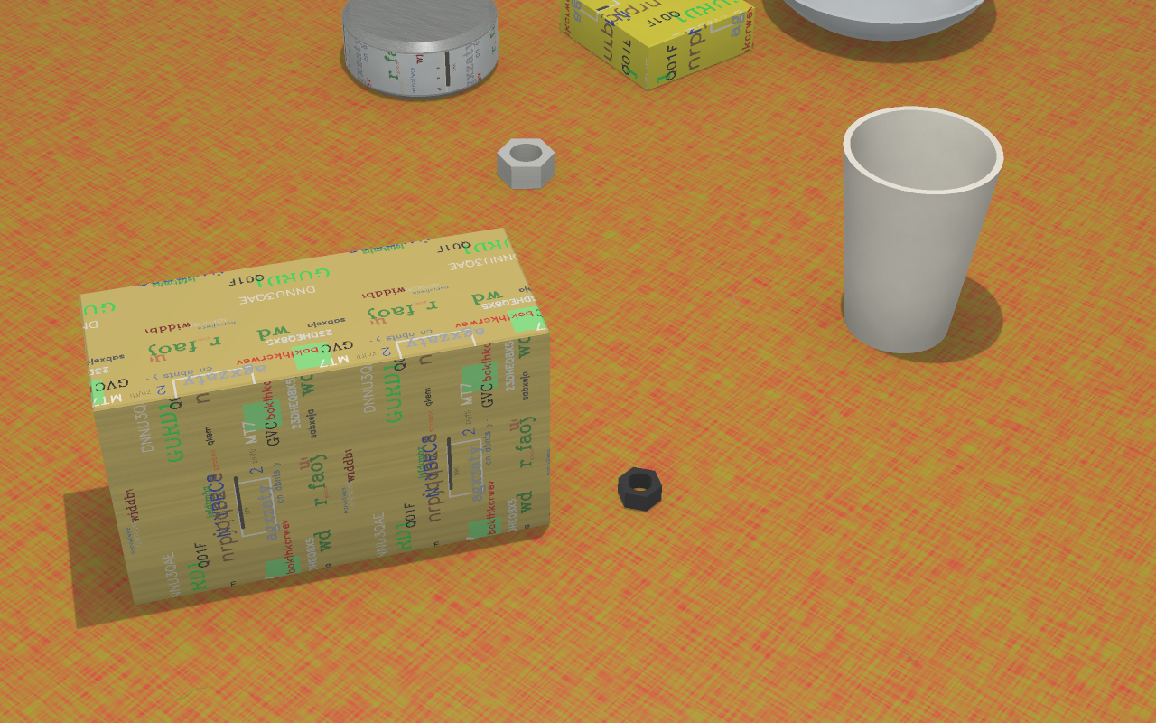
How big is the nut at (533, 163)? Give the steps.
Physical span ≈ 2.9 cm
Edge pixels: (497, 163), (554, 163)
Span in the image = 554 − 497 = 57 px
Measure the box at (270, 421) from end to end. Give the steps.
Physical span ≈ 16.6 cm
Edge pixels: (101, 450), (549, 375)
Span in the image = √((549 − 101)² + (450 − 375)²) = 454 px
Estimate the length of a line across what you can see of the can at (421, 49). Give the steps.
Physical span ≈ 8.3 cm
Edge pixels: (344, 49), (498, 49)
Span in the image = 498 − 344 = 154 px
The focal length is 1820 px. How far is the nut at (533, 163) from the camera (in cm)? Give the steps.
Depth = focal length × physical span / span in the image = 1820 × 2.9 / 57 = 92.6 cm
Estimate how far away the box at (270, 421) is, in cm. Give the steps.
Depth = focal length × physical span / span in the image = 1820 × 16.6 / 454 = 66.5 cm
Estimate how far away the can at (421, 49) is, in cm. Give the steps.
Depth = focal length × physical span / span in the image = 1820 × 8.3 / 154 = 98.1 cm
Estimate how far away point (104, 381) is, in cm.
65.0
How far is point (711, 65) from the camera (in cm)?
101.5
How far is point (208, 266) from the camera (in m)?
0.870
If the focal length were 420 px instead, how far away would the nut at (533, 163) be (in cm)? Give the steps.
Depth = focal length × physical span / span in the image = 420 × 2.9 / 57 = 21.4 cm
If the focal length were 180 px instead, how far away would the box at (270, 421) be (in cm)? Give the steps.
Depth = focal length × physical span / span in the image = 180 × 16.6 / 454 = 6.6 cm
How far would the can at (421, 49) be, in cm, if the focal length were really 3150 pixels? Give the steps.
Depth = focal length × physical span / span in the image = 3150 × 8.3 / 154 = 169.8 cm
